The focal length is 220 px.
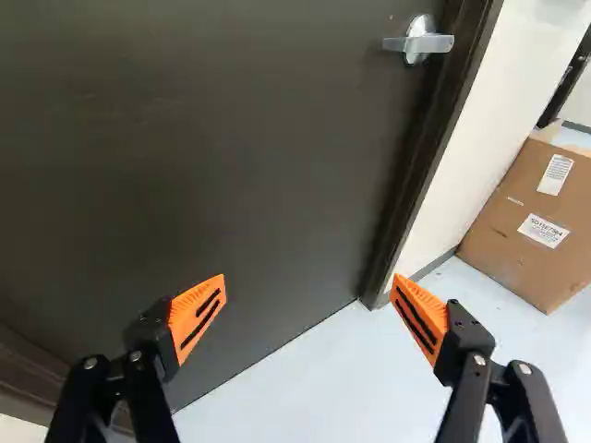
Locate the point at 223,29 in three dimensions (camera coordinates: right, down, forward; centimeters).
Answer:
(-10.5, -26.4, 27.9)

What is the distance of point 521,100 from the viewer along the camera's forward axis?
659 mm

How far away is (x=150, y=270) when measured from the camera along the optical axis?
0.405 meters

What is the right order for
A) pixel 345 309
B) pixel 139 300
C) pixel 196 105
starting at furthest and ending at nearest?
1. pixel 345 309
2. pixel 139 300
3. pixel 196 105

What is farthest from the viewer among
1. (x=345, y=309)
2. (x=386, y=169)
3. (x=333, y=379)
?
(x=345, y=309)

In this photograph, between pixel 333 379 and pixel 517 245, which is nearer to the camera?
pixel 333 379

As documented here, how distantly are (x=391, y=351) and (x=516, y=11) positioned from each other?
103.2 cm

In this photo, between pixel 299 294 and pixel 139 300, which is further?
pixel 299 294

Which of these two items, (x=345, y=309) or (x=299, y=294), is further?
(x=345, y=309)

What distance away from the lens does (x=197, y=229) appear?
411mm

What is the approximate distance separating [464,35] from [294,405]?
105.5 cm

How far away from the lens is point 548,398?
8.5cm

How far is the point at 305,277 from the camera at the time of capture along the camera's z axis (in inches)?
27.27

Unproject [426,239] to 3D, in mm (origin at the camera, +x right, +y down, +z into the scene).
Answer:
(500, 34, 891)

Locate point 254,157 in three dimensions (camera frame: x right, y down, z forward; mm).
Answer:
(-89, -133, 394)

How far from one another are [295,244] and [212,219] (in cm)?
23.1

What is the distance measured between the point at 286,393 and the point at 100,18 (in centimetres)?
94.3

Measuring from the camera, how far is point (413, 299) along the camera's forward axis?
0.146 m

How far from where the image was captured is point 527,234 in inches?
38.43

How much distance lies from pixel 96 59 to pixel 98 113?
0.193 ft

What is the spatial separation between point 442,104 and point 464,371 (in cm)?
58.0

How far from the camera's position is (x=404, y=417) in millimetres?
702

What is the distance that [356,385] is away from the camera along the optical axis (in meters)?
0.764
